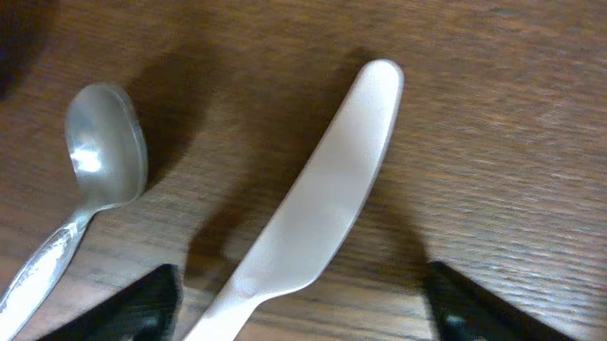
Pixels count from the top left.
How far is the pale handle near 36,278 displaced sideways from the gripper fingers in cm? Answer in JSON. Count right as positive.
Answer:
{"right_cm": -9.0}
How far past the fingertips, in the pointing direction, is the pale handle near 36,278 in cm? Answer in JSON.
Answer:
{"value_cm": 0.6}
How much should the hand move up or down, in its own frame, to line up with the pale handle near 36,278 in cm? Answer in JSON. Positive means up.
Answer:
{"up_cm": -0.6}
